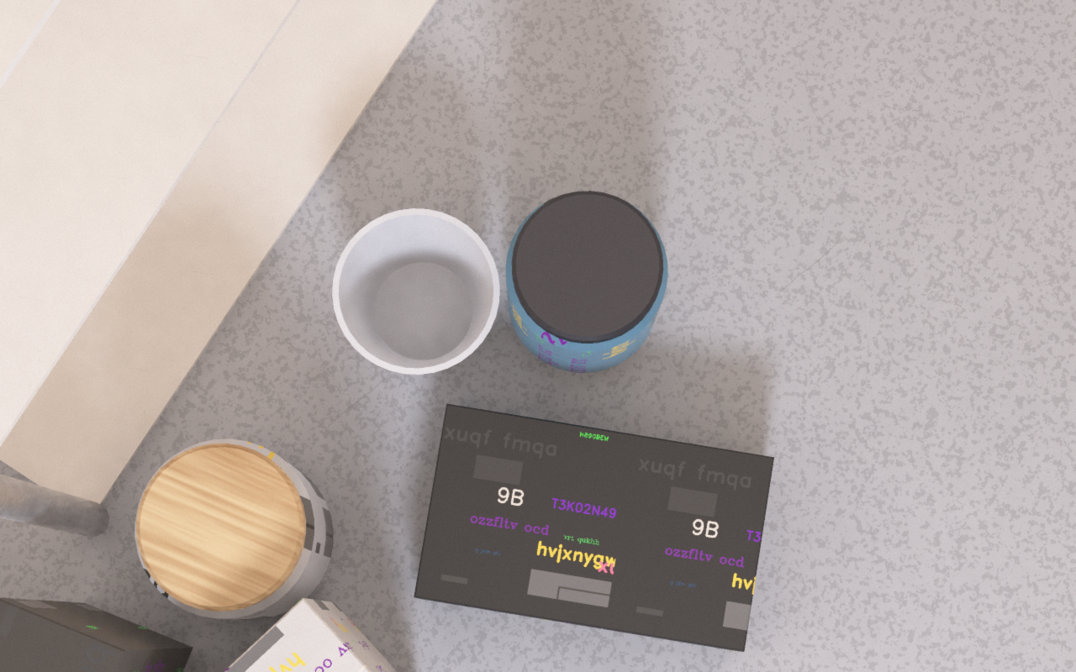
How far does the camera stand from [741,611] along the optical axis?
4.107 feet

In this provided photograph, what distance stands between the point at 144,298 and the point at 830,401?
35.4cm

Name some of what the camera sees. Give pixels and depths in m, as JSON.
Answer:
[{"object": "cup", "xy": [415, 291], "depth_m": 1.322}]

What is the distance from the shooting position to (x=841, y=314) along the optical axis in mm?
1325

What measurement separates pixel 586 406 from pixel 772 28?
0.22 meters

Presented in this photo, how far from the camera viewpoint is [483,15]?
1343 millimetres

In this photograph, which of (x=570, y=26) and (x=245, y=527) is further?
(x=570, y=26)

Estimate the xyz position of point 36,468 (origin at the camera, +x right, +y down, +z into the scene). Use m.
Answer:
(-0.254, 0.067, 1.310)

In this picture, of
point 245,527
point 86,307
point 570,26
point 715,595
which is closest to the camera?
point 86,307

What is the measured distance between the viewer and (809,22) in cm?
134.2

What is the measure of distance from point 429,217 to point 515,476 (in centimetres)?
13.3

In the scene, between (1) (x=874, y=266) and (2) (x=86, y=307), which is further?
(1) (x=874, y=266)

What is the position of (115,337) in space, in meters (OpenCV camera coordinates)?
(-0.215, 0.001, 1.318)

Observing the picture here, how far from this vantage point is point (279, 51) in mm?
1334

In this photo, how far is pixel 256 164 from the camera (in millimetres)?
1328

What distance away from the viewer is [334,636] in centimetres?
113.3

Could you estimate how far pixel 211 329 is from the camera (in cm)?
131.8

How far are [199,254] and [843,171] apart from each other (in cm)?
33.3
